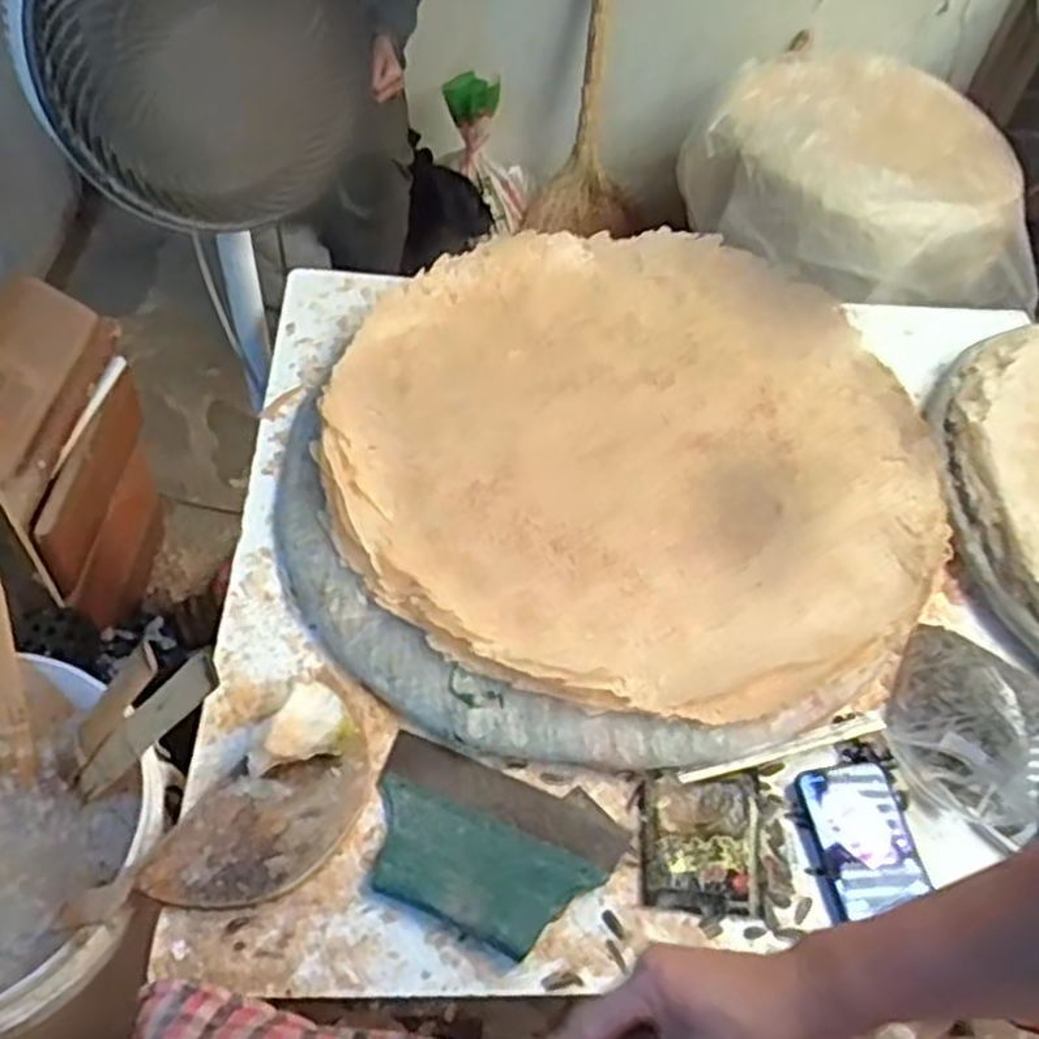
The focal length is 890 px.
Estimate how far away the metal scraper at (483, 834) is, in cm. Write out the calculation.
Endpoints: (382, 772), (605, 881)
Actual size ~ 18.7 cm
Apparent size = sqrt((605 - 382)**2 + (881 - 772)**2) = 248 px
Distance = focal length * actual size / apparent size = 890 * 18.7 / 248 = 67.1 cm
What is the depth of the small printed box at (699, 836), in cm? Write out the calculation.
Endpoints: (706, 780), (706, 916)
Actual size ~ 10.5 cm
Apparent size = 916 - 780 = 136 px
Distance = focal length * actual size / apparent size = 890 * 10.5 / 136 = 68.7 cm
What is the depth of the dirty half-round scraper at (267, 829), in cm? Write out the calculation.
Endpoints: (195, 908), (358, 747)
Actual size ~ 16.9 cm
Apparent size = sqrt((358 - 195)**2 + (908 - 747)**2) = 229 px
Distance = focal length * actual size / apparent size = 890 * 16.9 / 229 = 65.7 cm
